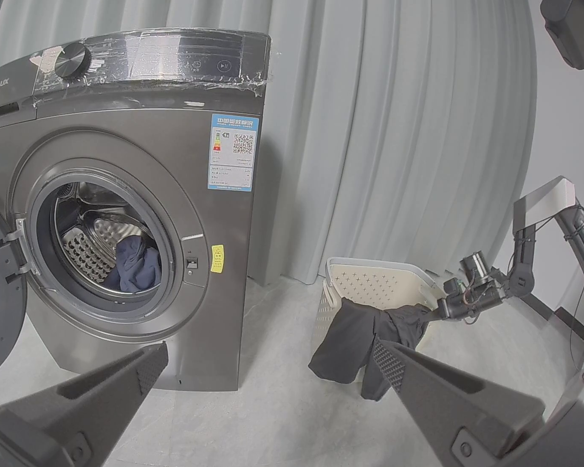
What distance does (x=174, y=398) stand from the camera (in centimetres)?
49.1

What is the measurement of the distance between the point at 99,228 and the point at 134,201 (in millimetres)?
462

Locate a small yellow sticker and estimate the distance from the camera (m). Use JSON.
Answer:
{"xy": [218, 257], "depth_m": 0.362}

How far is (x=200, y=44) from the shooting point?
0.227m

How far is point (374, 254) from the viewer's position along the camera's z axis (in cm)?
119.6

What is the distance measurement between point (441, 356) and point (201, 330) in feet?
3.237

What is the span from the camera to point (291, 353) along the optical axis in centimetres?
74.5

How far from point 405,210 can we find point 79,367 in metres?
1.563

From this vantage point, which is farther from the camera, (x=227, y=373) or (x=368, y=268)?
(x=368, y=268)

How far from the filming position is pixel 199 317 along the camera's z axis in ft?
1.335

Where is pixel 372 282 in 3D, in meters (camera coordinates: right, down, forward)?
(0.297, 0.176, 0.784)

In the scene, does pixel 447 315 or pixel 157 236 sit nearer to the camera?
pixel 157 236

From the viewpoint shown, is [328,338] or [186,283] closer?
[186,283]

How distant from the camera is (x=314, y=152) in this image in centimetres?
93.7

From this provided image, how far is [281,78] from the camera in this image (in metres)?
0.742

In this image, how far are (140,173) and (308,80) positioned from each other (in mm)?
783

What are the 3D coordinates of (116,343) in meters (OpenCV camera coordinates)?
(-0.408, 0.264, 0.390)

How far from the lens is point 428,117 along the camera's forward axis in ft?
3.155
